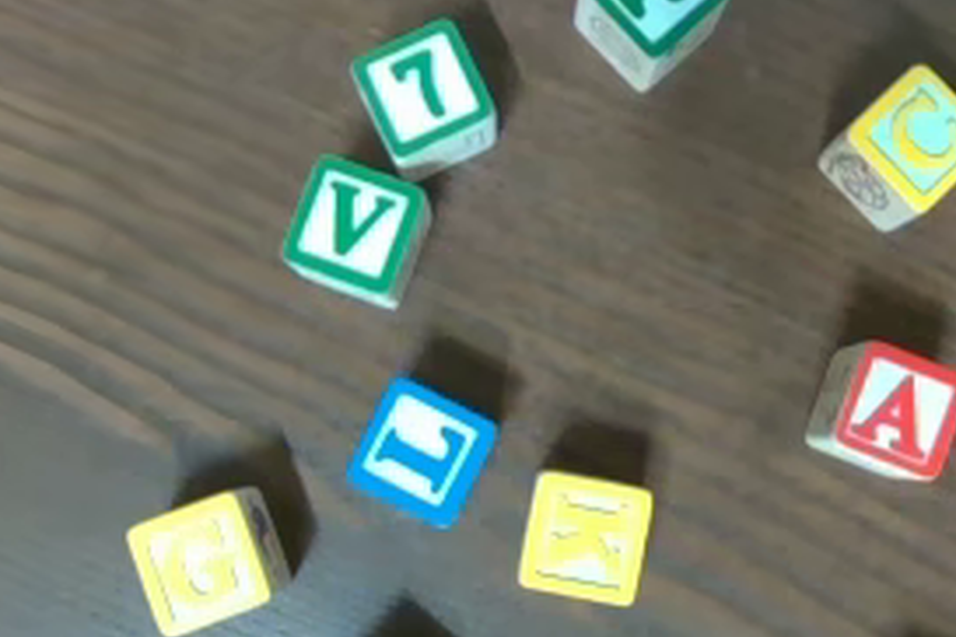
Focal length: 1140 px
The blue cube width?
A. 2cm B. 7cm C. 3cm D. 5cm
C
